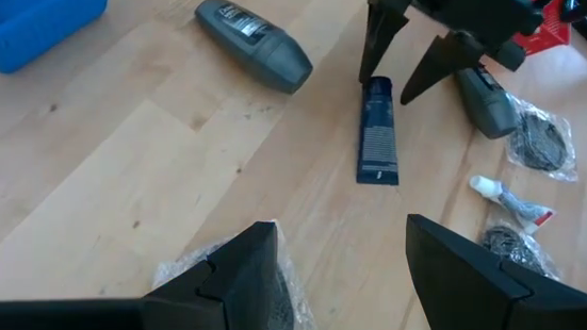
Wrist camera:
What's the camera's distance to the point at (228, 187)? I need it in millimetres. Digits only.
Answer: 278
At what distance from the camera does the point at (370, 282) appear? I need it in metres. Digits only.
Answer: 0.296
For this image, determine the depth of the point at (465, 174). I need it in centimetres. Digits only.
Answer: 37.0
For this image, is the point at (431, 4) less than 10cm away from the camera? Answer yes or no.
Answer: no
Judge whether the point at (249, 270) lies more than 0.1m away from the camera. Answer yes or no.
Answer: no
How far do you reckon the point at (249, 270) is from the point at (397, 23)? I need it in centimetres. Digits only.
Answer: 26.7
